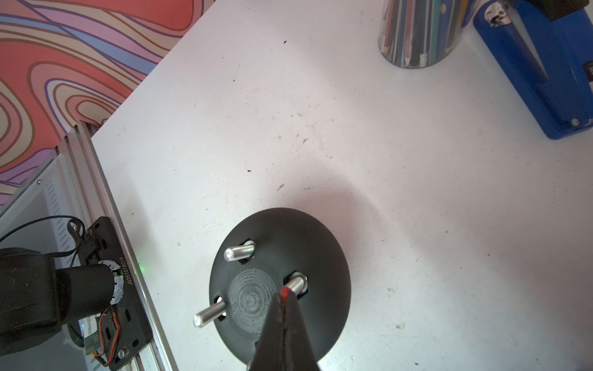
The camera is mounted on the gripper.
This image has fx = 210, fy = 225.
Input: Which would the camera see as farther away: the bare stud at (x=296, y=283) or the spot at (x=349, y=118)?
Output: spot at (x=349, y=118)
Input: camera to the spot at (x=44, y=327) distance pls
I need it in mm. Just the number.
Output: 214
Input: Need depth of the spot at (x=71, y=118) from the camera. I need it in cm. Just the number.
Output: 40.9
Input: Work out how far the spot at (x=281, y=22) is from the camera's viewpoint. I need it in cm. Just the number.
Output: 32.0
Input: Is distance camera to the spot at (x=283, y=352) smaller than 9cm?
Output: yes
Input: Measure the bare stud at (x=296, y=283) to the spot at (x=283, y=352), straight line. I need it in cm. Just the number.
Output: 6.5
